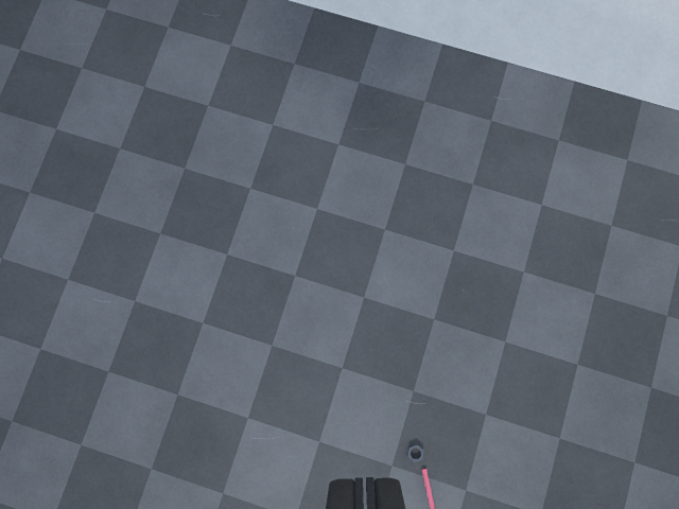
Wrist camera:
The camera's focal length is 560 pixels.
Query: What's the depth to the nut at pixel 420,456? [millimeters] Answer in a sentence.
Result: Relative to the camera, the nut at pixel 420,456 sits at a depth of 360 millimeters.
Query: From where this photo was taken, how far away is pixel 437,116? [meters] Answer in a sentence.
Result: From the lens, pixel 437,116 is about 0.403 meters away.
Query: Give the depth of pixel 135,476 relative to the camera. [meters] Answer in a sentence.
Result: Looking through the camera, pixel 135,476 is about 0.364 meters away.
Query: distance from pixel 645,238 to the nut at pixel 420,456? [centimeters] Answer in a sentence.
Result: The segment joining pixel 645,238 and the nut at pixel 420,456 has a length of 21.4 centimeters.
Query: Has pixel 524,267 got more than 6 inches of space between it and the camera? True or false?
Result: True.
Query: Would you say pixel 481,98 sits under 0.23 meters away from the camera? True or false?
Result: False.
